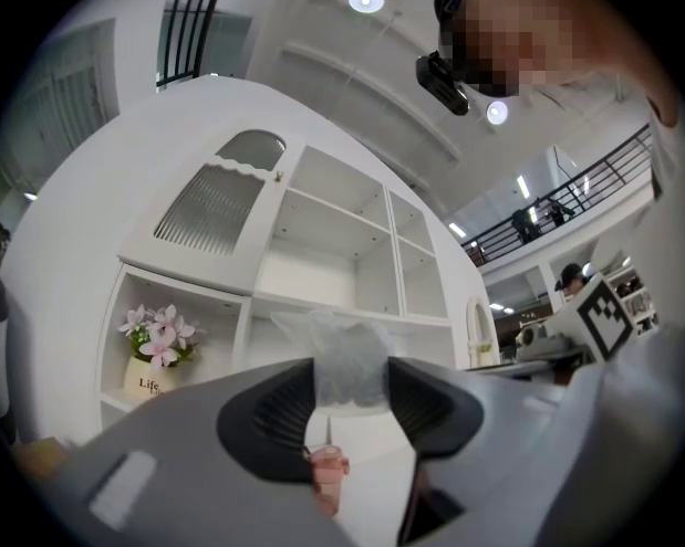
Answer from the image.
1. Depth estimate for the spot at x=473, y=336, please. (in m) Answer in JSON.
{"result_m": 1.086}
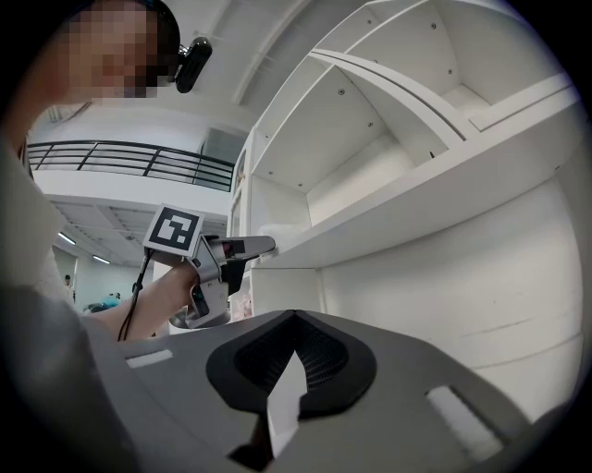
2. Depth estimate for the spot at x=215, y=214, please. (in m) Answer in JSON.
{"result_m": 1.927}
